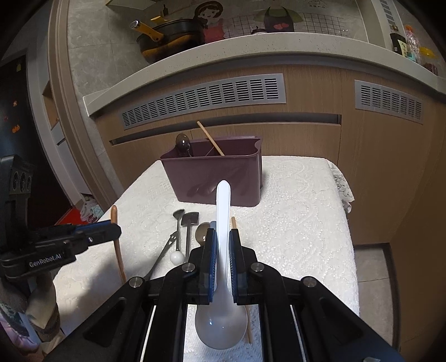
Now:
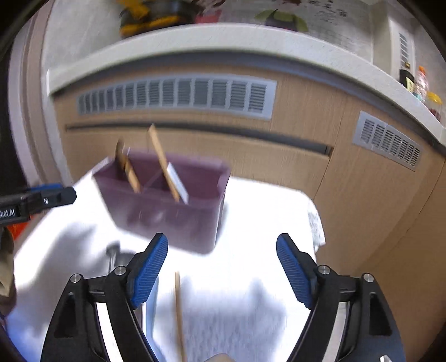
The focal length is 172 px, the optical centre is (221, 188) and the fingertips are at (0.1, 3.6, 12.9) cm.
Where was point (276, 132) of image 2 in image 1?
[293, 112]
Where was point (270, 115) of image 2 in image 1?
[285, 100]
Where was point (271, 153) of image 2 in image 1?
[293, 130]
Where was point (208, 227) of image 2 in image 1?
[253, 184]
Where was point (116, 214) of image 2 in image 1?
[178, 190]
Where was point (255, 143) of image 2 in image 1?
[279, 123]
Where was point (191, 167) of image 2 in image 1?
[233, 140]
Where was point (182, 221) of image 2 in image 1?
[234, 185]
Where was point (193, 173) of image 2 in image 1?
[235, 145]
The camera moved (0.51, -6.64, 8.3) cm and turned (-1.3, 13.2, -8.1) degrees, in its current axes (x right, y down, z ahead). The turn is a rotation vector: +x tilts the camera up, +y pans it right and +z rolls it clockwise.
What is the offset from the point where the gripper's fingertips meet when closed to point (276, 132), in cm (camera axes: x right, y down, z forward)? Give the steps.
Match in image 1: (293, 112)
Lens distortion: too large to triangulate
Depth ≈ 32.2 cm
Right of the camera ≈ 11.0 cm
Down from the camera ≈ -11.5 cm
From the fingertips = (right, down, depth) - fingertips = (11.0, -11.5, 32.2) - (0.1, 3.6, 12.9) = (10.9, -15.1, 19.3) cm
Would the fingertips close on that exact spot? no
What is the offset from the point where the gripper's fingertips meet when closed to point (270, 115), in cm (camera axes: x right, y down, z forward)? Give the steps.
Match in image 1: (285, 100)
Lens distortion: too large to triangulate
Depth ≈ 30.5 cm
Right of the camera ≈ 9.4 cm
Down from the camera ≈ -14.3 cm
From the fingertips = (right, down, depth) - fingertips = (9.4, -14.3, 30.5) - (0.1, 3.6, 12.9) = (9.3, -17.9, 17.6) cm
Would the fingertips close on that exact spot? no
